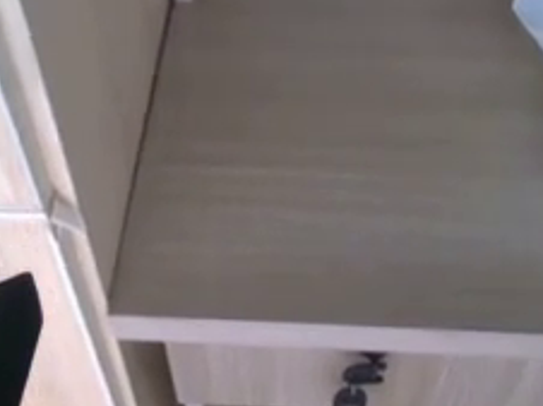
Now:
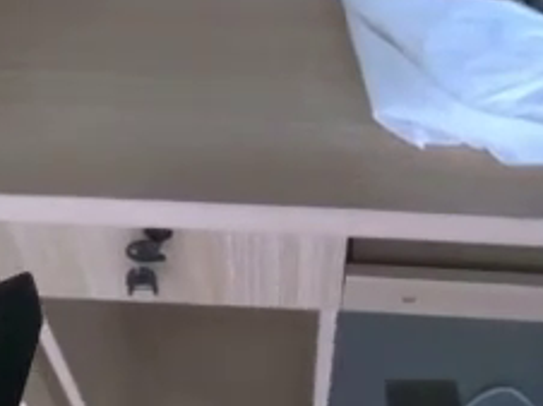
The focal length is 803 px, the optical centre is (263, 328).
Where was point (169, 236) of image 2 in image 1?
[384, 358]
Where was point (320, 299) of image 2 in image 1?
out of view
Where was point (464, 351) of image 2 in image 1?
out of view
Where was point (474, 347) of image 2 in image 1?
out of view
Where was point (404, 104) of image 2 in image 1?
out of view
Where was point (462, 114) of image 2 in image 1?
out of view
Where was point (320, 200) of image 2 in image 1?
out of view
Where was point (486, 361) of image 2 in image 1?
out of view
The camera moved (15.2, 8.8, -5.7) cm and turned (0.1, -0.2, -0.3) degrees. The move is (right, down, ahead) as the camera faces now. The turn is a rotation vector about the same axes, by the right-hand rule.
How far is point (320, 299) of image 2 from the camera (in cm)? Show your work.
In image 1: out of view, so can't triangulate
Estimated depth ≈ 65.5 cm
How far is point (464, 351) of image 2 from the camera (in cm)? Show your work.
In image 1: out of view, so can't triangulate
Estimated depth ≈ 128.6 cm
